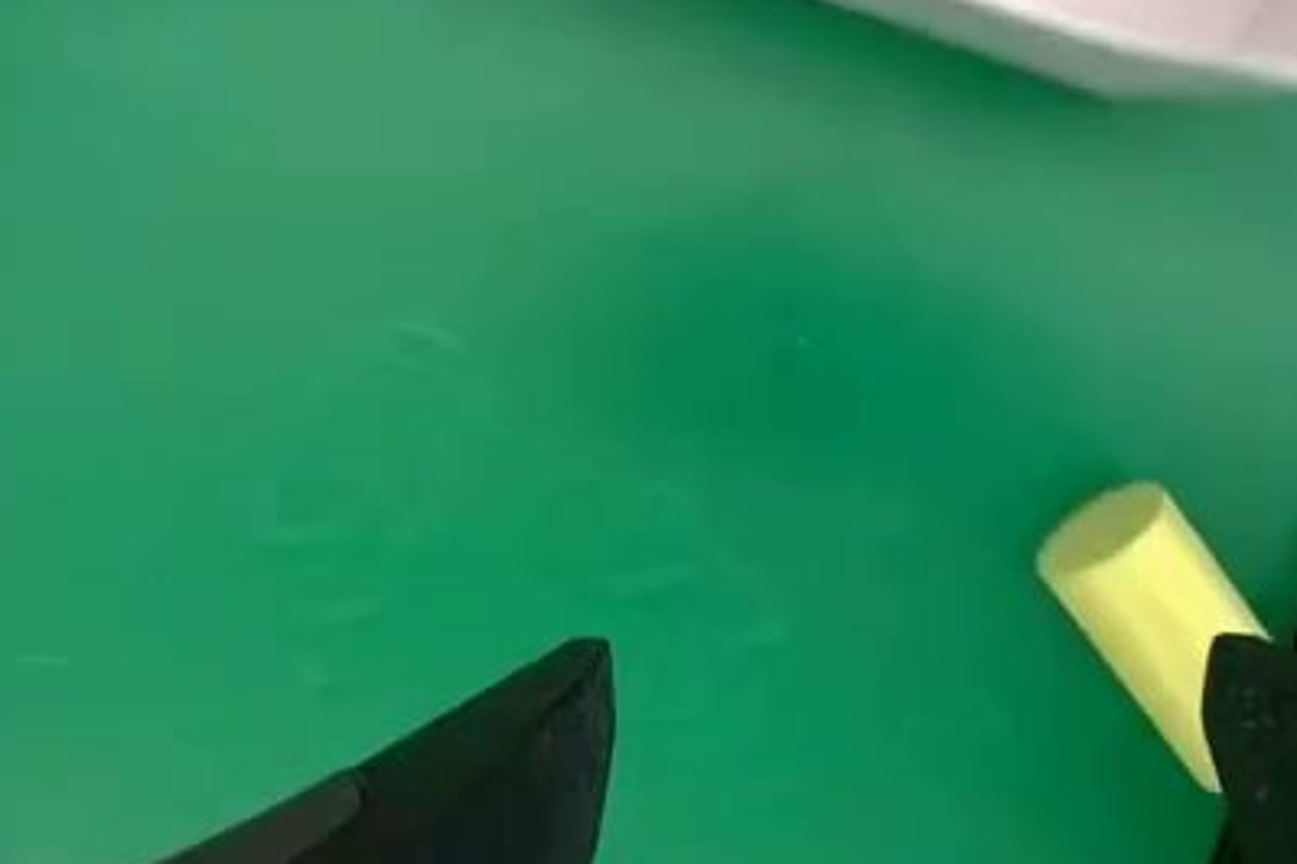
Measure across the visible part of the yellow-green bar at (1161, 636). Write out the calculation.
Actual span ~ 3.0 cm
Edges: (1115, 673), (1231, 584)
Span in the image = sqrt((1231 - 1115)**2 + (673 - 584)**2) = 146 px
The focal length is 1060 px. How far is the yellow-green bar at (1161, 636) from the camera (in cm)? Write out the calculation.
Depth = focal length * actual span / span in the image = 1060 * 3.0 / 146 = 21.8 cm
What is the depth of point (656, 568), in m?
0.232
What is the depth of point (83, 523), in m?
0.227
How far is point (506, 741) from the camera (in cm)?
7.9
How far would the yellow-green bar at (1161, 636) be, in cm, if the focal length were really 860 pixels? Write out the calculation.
Depth = focal length * actual span / span in the image = 860 * 3.0 / 146 = 17.7 cm
